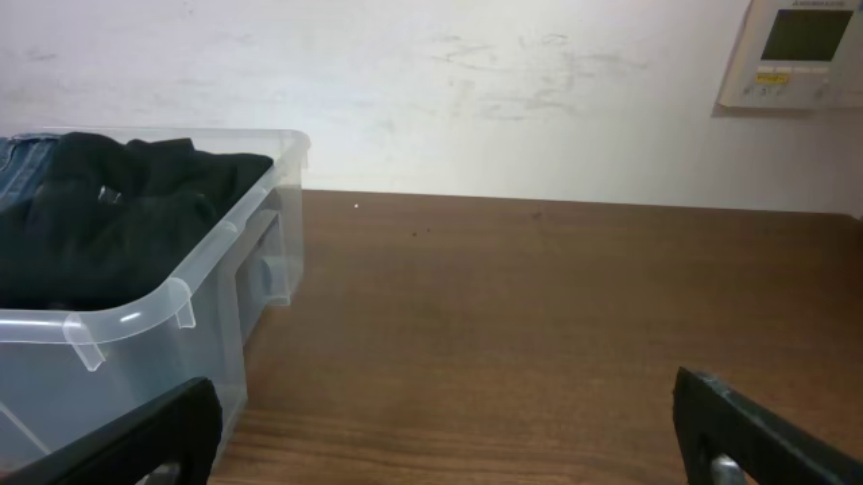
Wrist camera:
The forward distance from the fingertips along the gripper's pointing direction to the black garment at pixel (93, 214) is 15 centimetres.
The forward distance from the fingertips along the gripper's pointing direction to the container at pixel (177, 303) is 9 centimetres.
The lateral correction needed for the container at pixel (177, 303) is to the left.
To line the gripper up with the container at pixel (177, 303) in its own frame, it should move 11 centimetres to the left and 3 centimetres down.
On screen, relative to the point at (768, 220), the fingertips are lower.
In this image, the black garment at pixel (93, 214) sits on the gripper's left.
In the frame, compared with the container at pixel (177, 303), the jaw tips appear lower.
